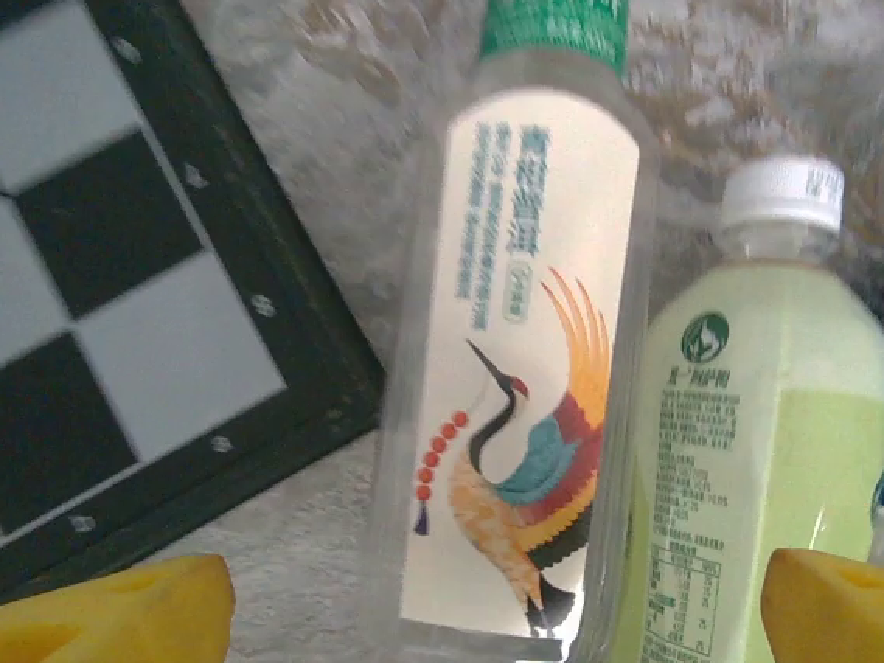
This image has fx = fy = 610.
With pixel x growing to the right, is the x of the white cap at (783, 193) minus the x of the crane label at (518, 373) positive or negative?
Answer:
positive
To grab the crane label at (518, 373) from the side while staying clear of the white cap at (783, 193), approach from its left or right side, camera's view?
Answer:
left
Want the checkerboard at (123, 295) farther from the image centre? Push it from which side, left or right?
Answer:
right
